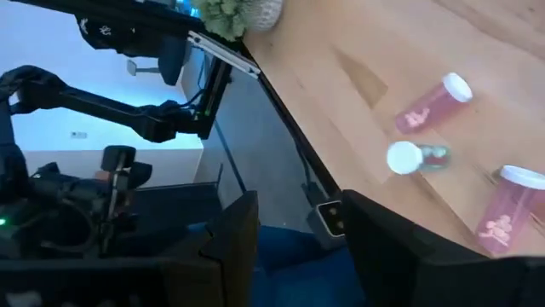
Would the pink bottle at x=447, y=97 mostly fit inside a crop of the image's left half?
no
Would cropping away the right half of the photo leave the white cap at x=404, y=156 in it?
no
